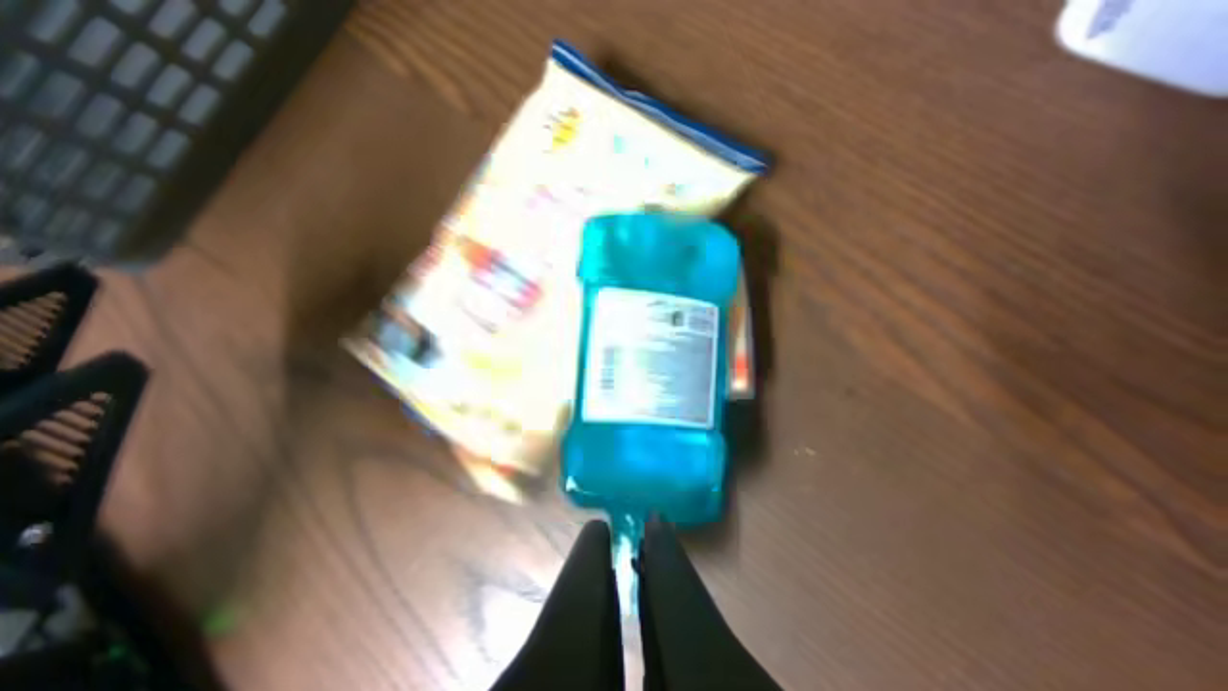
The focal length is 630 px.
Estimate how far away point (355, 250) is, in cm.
40.5
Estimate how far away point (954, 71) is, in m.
0.322
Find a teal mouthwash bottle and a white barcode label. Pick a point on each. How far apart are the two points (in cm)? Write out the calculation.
Teal mouthwash bottle: pixel (659, 258), depth ≈ 28.5 cm
White barcode label: pixel (649, 357), depth ≈ 27.5 cm
Offset across the image ≈ 4.6 cm
Depth offset = 28.5 - 27.5 = 1.0 cm
Straight-line distance = √(offset across the image² + depth offset²) = √(4.6² + 1.0²) = 4.7 cm
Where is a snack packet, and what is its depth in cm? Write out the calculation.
Position in the image: (467, 342)
Edges: (429, 423), (661, 105)
Size in the image = √((661 - 429)² + (423 - 105)²) = 394 px
Physical size ≈ 21.0 cm
Depth = focal length · physical size / size in the image = 630 · 21.0 / 394 = 33.6 cm
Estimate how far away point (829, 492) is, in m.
0.299
